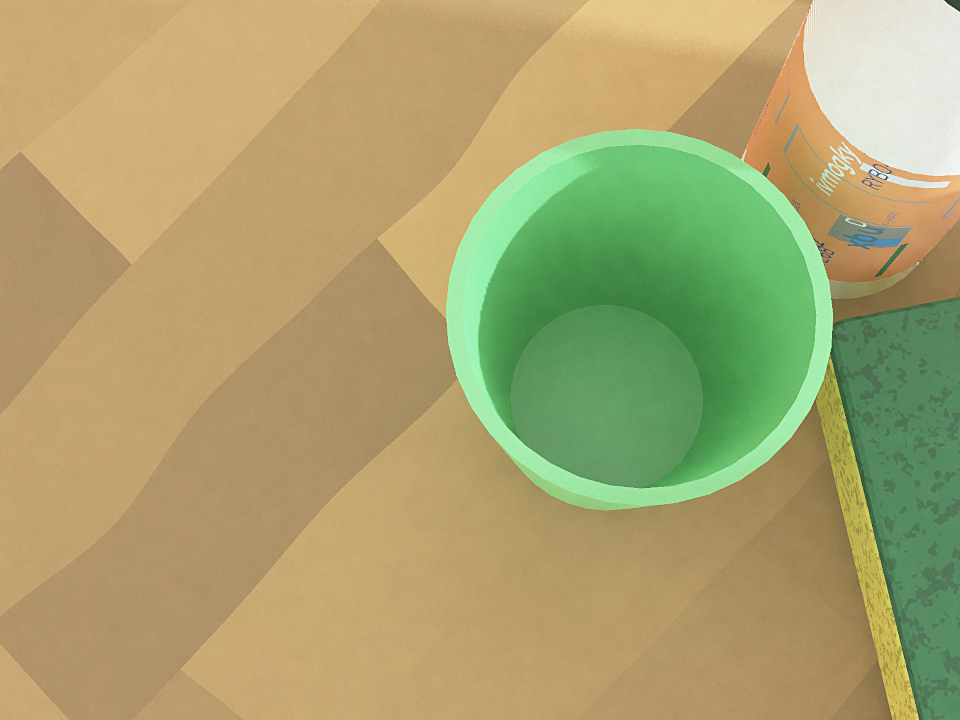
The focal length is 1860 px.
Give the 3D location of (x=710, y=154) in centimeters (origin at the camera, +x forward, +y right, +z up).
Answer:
(33.9, 4.2, 3.7)

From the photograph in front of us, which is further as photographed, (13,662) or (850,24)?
(13,662)

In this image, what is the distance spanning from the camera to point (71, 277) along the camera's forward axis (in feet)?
1.37

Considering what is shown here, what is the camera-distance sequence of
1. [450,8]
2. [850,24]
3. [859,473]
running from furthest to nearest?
[450,8], [859,473], [850,24]

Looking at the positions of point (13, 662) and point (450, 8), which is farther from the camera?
point (450, 8)

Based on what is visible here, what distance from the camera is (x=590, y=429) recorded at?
0.41 meters

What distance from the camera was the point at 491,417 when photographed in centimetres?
32.8

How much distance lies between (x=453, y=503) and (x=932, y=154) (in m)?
0.14

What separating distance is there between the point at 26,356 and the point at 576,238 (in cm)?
12.9

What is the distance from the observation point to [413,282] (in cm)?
41.9

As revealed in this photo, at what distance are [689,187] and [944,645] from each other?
106 millimetres

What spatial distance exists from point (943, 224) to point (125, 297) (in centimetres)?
17.8

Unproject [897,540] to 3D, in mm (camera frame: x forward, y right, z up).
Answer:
(377, 84, -36)

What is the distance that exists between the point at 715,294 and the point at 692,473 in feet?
0.13

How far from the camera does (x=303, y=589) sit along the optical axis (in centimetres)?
40.4

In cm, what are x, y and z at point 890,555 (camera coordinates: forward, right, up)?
(37.6, 8.3, -3.9)

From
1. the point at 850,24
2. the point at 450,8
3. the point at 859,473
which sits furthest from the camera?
the point at 450,8

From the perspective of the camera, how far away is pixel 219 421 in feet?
1.35

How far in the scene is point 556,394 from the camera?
0.41 metres

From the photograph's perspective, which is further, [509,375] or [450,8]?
[450,8]

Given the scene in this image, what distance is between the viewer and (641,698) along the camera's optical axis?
0.40 metres

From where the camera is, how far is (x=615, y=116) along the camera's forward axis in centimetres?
42.8

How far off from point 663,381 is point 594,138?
0.282ft
